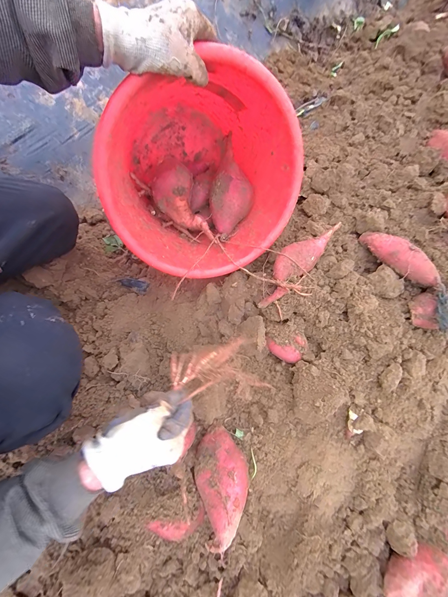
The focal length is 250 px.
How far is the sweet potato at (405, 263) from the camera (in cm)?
50.4
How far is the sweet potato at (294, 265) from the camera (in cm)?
49.6
